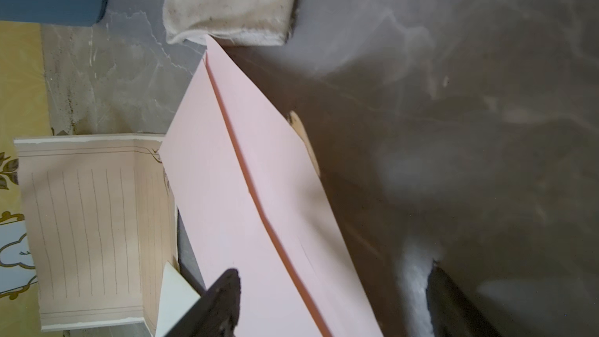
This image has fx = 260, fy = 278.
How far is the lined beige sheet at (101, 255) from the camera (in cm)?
25.3
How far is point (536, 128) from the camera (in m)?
0.08
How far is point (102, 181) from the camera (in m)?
0.27
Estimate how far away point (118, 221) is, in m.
0.27
